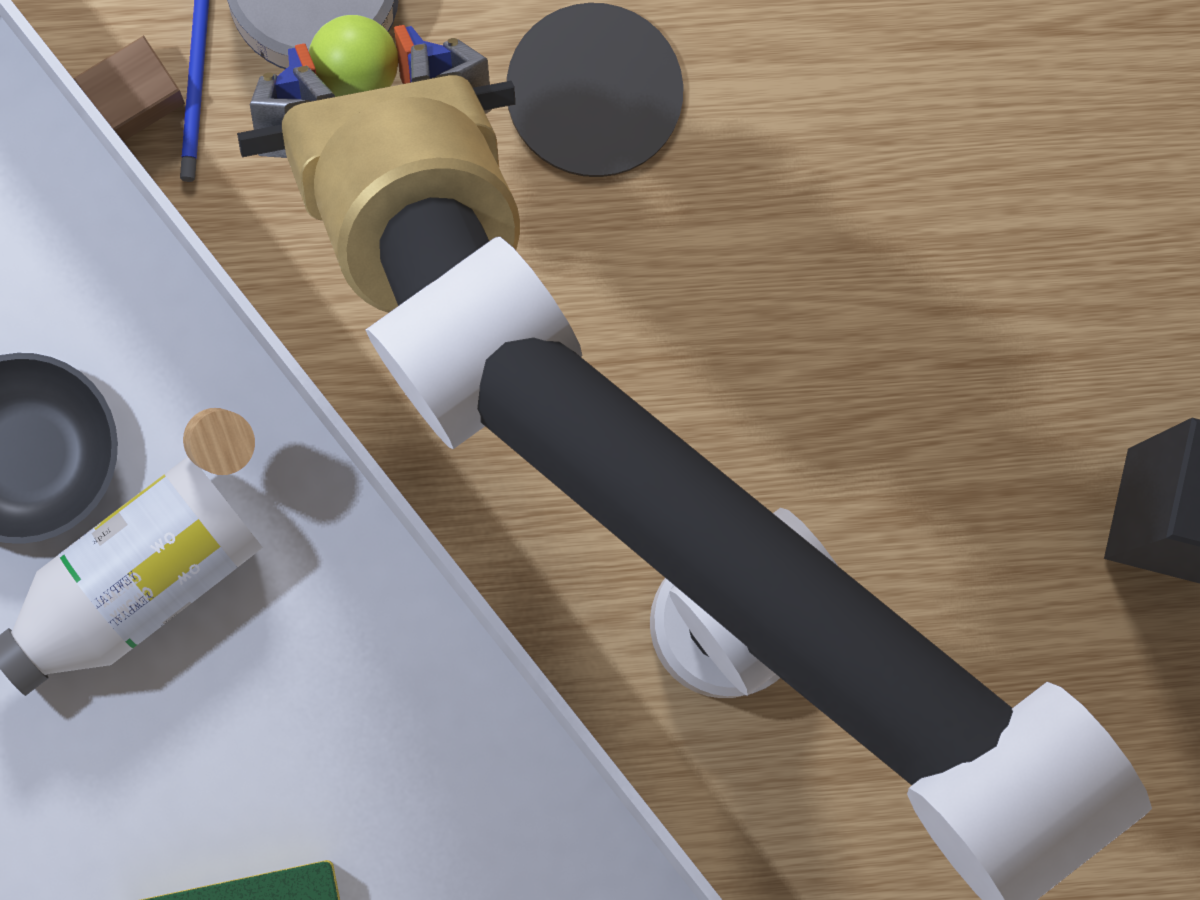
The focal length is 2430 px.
Based on this photo, what's the distance between the block at (131,88) and the coaster at (595,89)?
22.8 centimeters.
Based on this photo, what's the distance between the ball at (354,55) and the cylinder at (219,441)?
18.8 centimeters.
Based on this photo, what's the distance between point (515,181) and point (524,729)?
27.1 centimeters.
Based on this photo, what's the distance between point (368,314) and point (413,63)?
18.8 centimeters.
Based on this photo, what's the distance between point (1037,753) and point (377,810)?
44.8 centimeters.
What distance is point (368,314) from the camera at?
119.8 centimeters.
Which of point (1037,753) and the cylinder at (219,441) is at the front, depth-wise?
Point (1037,753).
Could you estimate how far the coaster at (595,89) is from the camera?
121.7 centimeters.
